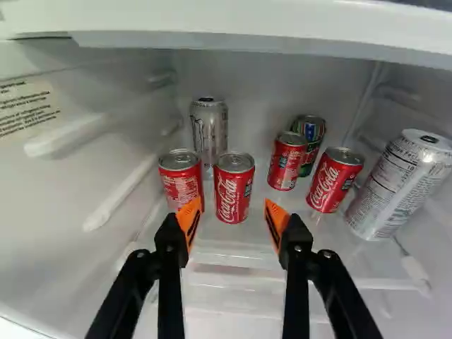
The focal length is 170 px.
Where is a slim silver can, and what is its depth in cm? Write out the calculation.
Pixel: (209, 132)
Endpoints: (193, 137), (227, 137)
Size in the image = 227 - 193 = 34 px
True size ~ 5.9 cm
Distance from the camera = focal length * true size / size in the image = 170 * 5.9 / 34 = 29.5 cm
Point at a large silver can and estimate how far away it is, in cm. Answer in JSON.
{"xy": [400, 186], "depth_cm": 19.1}
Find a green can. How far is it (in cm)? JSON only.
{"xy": [310, 133], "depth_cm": 30.7}
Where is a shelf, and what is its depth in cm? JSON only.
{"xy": [233, 253], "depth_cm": 23.3}
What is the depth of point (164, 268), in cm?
10.8
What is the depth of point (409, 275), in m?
0.21
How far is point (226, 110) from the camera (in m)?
0.28
